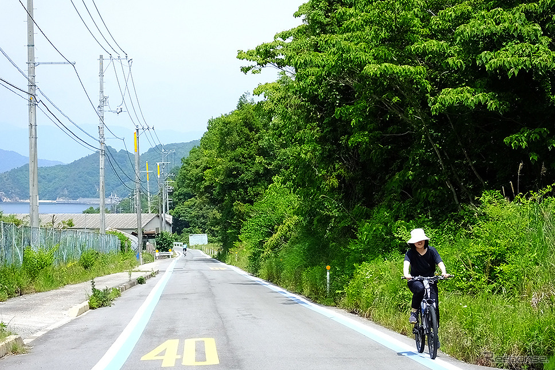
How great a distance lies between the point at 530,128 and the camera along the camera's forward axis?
1343cm

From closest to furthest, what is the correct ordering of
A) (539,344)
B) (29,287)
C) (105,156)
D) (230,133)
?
(539,344)
(29,287)
(105,156)
(230,133)

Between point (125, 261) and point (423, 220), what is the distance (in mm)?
36069

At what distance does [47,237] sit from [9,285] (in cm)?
791

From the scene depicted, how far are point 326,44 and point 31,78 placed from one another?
16115 mm

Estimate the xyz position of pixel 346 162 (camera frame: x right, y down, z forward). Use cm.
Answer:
(214, -70, 1931)

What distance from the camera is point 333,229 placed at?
20047 millimetres

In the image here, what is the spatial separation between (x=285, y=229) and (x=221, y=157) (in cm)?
2768

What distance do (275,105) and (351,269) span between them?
350 inches

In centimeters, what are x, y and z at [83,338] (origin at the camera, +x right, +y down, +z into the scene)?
(-346, 273, 1102)

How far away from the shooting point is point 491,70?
11.9m

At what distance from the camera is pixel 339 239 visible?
64.5ft

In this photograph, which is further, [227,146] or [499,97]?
[227,146]

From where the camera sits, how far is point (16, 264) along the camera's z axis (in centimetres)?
2147

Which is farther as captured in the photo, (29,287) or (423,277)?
(29,287)

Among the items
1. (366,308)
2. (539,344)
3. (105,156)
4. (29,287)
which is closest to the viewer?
(539,344)

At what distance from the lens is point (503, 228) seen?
37.2 ft

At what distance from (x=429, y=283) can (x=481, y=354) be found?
3.90 ft

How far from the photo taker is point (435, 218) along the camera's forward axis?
15078mm

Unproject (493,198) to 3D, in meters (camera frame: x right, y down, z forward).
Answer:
(4.55, 0.29, 13.04)

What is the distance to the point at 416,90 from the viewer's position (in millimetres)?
14797

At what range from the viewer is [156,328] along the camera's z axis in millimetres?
11938

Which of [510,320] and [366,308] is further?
[366,308]
